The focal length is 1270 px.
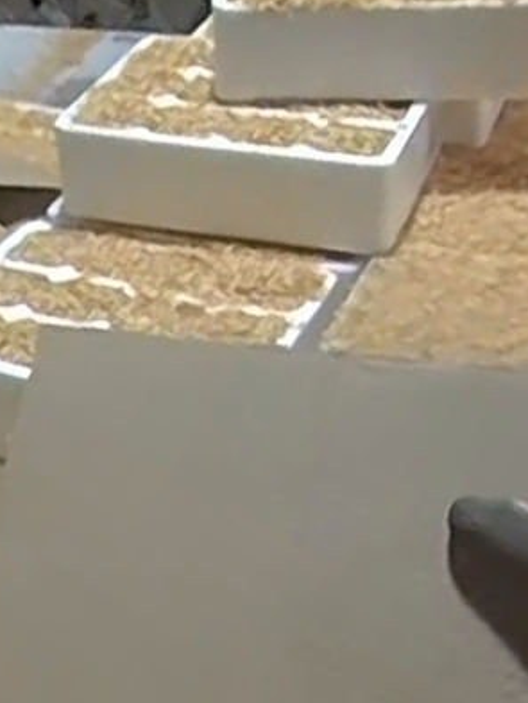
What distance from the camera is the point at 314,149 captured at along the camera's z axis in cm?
82.6

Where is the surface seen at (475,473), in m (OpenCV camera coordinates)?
(0.079, 0.045, 0.486)

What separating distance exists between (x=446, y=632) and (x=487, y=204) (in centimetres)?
47.6

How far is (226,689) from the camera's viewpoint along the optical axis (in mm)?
492

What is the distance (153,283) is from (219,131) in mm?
114

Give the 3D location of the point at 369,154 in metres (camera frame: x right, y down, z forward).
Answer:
(0.067, -0.127, 0.819)

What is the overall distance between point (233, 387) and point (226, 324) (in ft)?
0.900

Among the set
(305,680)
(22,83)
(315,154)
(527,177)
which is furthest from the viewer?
(22,83)

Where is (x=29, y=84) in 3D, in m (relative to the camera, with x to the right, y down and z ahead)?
(-0.359, -0.409, 1.907)

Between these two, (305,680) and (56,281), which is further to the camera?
(56,281)

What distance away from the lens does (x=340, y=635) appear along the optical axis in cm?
48.6

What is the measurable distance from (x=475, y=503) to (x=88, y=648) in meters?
0.163

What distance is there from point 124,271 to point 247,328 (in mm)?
115

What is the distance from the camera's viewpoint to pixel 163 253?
0.860 meters

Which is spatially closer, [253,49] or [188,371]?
[188,371]

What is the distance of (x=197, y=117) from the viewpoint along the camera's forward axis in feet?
2.848

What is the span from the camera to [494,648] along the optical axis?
0.474 metres

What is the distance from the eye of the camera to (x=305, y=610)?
490 millimetres

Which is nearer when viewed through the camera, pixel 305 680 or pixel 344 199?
pixel 305 680

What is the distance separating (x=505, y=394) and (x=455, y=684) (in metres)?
0.110

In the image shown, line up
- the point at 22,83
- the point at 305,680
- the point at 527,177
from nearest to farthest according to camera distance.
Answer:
the point at 305,680 < the point at 527,177 < the point at 22,83

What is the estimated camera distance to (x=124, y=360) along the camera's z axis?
1.706 feet

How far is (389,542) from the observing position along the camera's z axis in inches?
19.22
